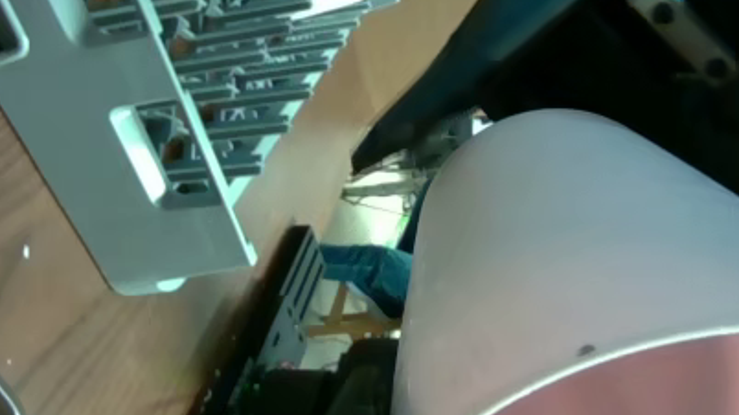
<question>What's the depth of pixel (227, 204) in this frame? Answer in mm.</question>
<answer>roughly 322 millimetres</answer>
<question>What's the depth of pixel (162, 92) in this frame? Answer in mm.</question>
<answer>roughly 286 millimetres</answer>
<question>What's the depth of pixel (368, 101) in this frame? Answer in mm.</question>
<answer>roughly 916 millimetres</answer>
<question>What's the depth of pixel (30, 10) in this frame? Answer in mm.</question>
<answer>roughly 272 millimetres</answer>
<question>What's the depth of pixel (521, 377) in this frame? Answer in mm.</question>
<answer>roughly 66 millimetres</answer>
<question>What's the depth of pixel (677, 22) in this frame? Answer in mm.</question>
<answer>roughly 145 millimetres</answer>
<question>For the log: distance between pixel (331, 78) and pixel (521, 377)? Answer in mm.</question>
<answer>roughly 734 millimetres</answer>
